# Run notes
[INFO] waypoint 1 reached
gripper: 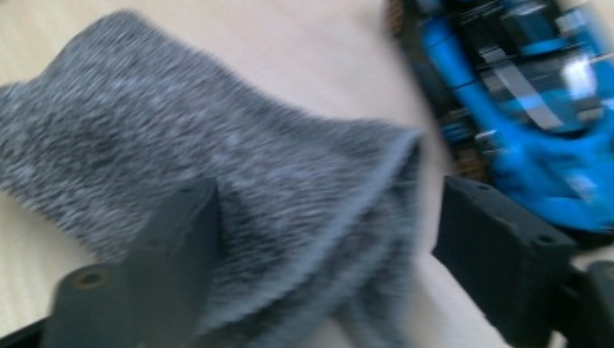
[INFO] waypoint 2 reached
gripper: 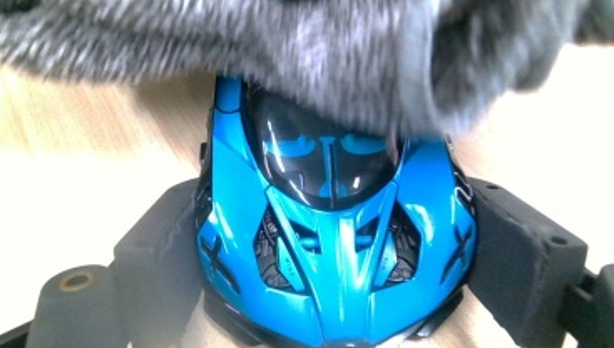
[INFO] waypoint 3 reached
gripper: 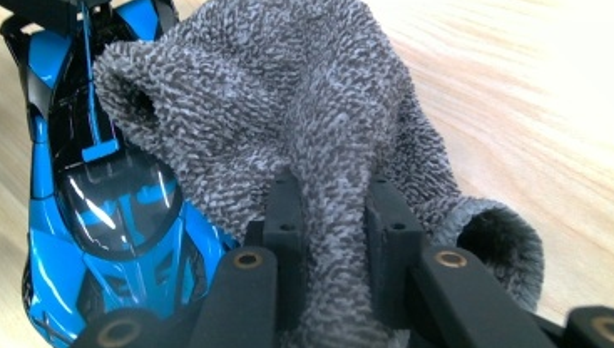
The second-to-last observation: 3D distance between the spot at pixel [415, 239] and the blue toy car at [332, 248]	1.7 centimeters
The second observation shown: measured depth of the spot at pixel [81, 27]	8.2 centimeters
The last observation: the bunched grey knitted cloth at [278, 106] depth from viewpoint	9.8 centimeters
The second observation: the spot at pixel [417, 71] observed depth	6.3 centimeters
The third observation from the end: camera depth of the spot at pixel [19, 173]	11.3 centimeters
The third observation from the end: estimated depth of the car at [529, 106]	13.4 centimeters
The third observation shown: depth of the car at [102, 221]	10.8 centimeters
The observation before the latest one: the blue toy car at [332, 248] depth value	7.1 centimeters
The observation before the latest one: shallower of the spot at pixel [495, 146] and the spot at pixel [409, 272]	The spot at pixel [409, 272]
